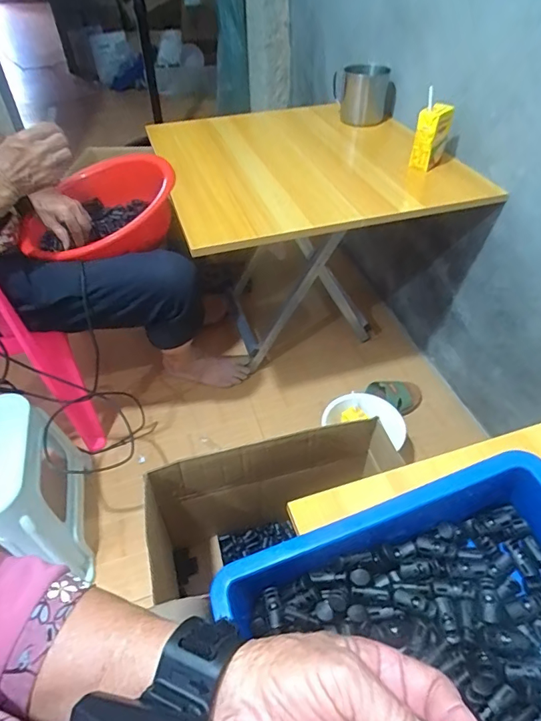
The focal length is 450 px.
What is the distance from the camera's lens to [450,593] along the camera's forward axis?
0.310 metres

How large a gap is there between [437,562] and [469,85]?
922mm

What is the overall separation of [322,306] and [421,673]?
1.186m

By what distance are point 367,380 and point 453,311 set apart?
0.895ft

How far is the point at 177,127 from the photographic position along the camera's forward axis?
116.9 centimetres

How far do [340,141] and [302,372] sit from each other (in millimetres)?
598

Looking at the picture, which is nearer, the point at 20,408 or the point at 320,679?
the point at 320,679

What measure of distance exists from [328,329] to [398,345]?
0.678 feet

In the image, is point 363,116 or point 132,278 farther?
point 363,116

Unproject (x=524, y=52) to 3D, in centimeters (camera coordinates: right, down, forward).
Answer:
(42.2, -51.2, 75.5)

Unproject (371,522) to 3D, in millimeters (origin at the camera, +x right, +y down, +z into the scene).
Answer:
(70, 112, 315)

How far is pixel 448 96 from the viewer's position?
0.944 m

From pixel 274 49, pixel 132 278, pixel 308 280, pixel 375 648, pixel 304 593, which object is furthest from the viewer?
pixel 274 49

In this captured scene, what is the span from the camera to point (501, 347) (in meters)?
0.982

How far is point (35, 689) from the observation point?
256mm

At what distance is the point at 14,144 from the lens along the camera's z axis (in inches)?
27.41

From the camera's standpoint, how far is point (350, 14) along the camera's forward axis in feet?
3.841

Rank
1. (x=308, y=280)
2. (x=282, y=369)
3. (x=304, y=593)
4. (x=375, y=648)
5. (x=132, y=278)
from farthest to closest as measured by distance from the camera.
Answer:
(x=282, y=369), (x=308, y=280), (x=132, y=278), (x=304, y=593), (x=375, y=648)

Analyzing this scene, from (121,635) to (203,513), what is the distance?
0.533 metres

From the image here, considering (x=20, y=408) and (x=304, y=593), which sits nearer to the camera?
(x=304, y=593)

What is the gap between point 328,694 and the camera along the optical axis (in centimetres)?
21.1

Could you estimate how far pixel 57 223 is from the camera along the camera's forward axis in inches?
36.08

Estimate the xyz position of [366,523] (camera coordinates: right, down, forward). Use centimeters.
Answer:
(6.7, 11.3, 31.6)
